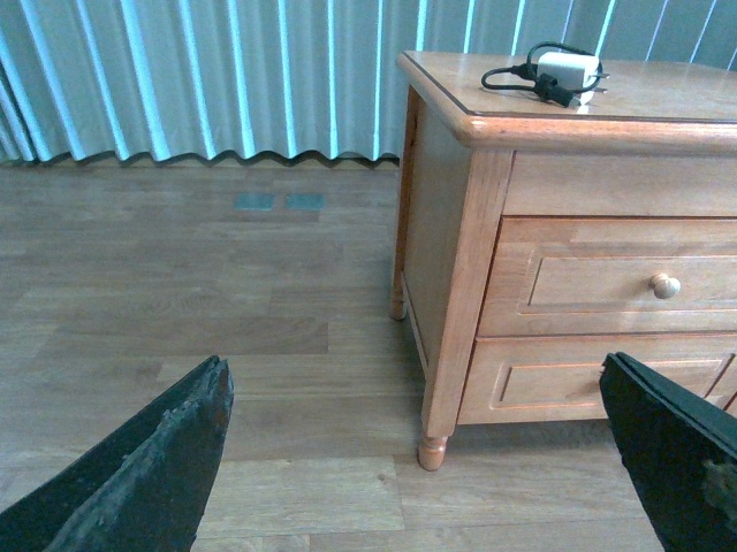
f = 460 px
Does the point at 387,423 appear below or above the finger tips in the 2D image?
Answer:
below
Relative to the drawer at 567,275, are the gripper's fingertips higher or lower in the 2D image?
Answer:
lower
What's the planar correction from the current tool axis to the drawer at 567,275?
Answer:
19.8 centimetres right and 16.5 centimetres down
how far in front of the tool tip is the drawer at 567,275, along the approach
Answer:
33.6 centimetres
